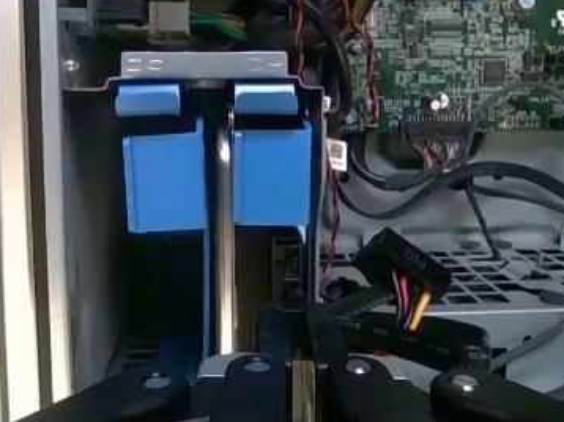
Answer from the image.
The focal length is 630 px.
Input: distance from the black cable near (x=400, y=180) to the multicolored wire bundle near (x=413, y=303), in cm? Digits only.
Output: 14.2
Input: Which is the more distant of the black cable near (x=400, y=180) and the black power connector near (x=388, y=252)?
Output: black cable
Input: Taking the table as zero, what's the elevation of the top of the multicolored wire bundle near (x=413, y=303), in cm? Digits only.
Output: 16.2
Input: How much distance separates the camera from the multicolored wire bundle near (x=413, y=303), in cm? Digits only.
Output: 16.7
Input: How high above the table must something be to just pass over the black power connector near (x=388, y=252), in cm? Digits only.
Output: 15.8
